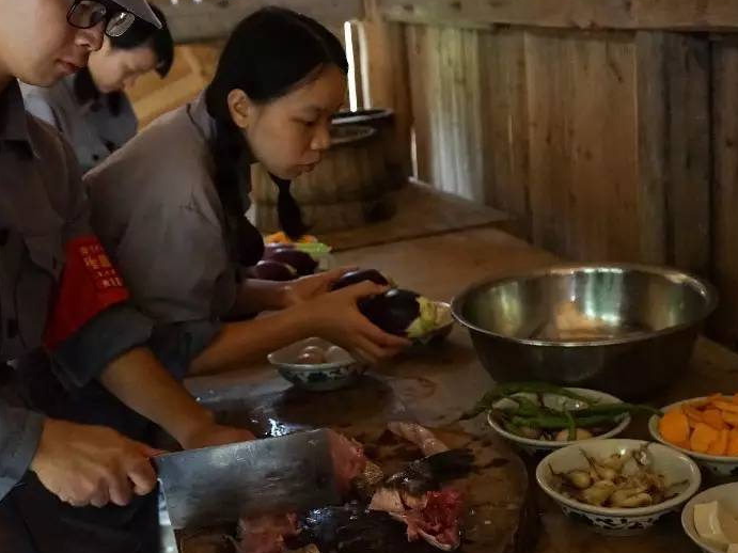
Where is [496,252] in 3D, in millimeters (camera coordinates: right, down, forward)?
(369, -71, 3072)

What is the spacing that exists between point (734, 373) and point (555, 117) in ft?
4.34

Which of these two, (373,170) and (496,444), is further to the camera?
(373,170)

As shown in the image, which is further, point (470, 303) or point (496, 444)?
point (470, 303)

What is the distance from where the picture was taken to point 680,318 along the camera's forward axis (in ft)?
6.75

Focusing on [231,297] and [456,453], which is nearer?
[456,453]

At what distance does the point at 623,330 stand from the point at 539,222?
4.18ft

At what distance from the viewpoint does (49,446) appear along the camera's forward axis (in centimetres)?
141

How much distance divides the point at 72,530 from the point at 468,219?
80.2 inches

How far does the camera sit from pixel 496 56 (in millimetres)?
3530

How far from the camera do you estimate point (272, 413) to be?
75.8 inches

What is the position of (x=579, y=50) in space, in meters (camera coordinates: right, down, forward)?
(0.59, -0.64, 2.96)

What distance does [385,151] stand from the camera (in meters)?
3.65

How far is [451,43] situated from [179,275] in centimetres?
236

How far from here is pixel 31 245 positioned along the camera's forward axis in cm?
158

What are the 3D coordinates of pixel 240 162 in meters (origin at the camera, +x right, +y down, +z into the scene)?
(-0.24, -0.22, 1.96)

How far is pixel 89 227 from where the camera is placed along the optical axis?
1.76 metres

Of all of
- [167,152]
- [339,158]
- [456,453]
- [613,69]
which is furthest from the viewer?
[339,158]

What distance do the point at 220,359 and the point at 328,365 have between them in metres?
0.22

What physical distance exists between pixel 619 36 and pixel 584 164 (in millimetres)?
435

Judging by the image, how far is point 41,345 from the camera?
1685 millimetres

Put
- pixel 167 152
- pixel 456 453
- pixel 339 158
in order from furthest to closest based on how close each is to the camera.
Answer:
pixel 339 158, pixel 167 152, pixel 456 453

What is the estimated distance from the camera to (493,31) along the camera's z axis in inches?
138
